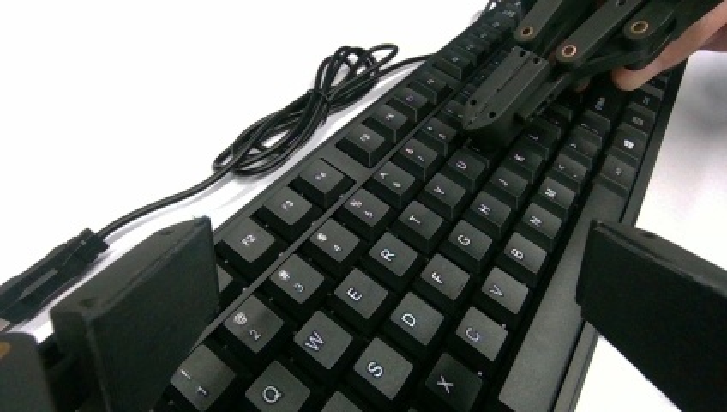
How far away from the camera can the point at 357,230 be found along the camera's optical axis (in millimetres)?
140

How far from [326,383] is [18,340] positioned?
7.6 cm

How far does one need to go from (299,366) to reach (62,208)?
0.121 m

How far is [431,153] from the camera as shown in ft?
0.534

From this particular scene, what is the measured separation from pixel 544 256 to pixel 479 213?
29 millimetres

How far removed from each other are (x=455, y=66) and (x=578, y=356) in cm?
15.2

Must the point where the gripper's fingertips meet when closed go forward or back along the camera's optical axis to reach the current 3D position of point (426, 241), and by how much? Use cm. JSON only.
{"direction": "forward", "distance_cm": 2.4}

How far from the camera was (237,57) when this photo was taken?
0.738ft

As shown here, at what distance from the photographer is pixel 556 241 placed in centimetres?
14.8

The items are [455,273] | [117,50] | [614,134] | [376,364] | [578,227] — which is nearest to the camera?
[376,364]

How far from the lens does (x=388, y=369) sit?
4.31 inches

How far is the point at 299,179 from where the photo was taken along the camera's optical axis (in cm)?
14.7

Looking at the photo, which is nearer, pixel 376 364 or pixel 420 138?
pixel 376 364

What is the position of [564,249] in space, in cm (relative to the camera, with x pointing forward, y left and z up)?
(14.4, -7.9, -1.7)

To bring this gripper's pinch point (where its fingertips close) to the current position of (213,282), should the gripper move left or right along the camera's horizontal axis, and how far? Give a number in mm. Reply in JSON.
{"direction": "left", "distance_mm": 46}

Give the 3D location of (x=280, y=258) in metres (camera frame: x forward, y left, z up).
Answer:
(0.128, 0.029, -0.018)

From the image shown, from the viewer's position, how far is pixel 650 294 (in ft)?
0.222

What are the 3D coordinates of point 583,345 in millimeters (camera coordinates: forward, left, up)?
(125, -75, -48)

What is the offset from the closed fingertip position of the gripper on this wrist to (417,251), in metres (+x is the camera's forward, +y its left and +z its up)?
(0.026, -0.011, -0.010)

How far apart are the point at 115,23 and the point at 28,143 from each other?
107mm

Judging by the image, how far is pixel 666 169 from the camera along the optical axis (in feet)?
0.681

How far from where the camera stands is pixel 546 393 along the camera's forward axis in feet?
0.370

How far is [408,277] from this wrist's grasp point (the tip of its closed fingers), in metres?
0.025

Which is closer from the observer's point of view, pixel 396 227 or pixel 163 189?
pixel 396 227

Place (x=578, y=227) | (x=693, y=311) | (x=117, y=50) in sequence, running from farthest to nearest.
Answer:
1. (x=117, y=50)
2. (x=578, y=227)
3. (x=693, y=311)

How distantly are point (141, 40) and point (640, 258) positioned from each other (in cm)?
26.7
